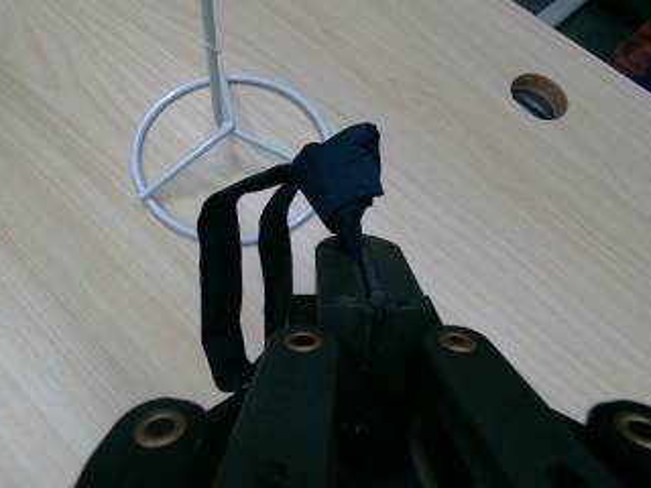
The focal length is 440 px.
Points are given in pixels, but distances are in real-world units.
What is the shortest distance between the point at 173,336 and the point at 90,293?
0.182 ft

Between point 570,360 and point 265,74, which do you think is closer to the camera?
point 570,360

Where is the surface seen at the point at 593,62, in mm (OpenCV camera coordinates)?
(237, -162, 395)

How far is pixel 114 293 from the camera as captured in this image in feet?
0.83

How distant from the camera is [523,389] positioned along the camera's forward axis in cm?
6.3

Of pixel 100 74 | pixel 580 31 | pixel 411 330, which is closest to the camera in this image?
pixel 411 330

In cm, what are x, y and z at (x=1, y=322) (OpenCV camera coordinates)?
(-18.0, 4.4, 23.9)

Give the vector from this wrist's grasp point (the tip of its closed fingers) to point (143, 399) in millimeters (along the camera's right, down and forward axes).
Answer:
(-103, 77, 120)

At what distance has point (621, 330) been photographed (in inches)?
11.57

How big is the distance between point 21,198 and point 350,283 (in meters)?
0.27

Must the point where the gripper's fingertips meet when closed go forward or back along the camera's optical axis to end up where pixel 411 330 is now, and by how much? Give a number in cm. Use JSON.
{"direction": "back", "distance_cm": 3.2}

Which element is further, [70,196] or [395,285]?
[70,196]

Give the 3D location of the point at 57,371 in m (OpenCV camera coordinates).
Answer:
(-0.144, 0.068, 0.233)

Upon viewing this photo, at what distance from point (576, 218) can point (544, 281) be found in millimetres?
62

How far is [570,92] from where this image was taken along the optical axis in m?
0.38

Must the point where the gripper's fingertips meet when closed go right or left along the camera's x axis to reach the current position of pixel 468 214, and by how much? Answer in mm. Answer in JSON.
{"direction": "right", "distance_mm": 94}

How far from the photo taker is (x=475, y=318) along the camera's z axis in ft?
0.92

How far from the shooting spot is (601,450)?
58 millimetres

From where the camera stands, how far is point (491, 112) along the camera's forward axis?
35.4 cm

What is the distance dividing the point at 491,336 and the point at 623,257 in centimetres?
12.5

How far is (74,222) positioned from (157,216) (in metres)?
0.05

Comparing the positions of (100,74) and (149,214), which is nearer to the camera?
(149,214)

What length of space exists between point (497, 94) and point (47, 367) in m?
0.37

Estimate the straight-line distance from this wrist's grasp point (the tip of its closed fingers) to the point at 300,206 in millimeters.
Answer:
186

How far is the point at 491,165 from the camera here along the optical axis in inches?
13.09

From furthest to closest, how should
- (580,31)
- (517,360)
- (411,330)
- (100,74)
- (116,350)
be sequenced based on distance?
(580,31) > (100,74) > (517,360) > (116,350) > (411,330)

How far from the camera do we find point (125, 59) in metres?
0.33
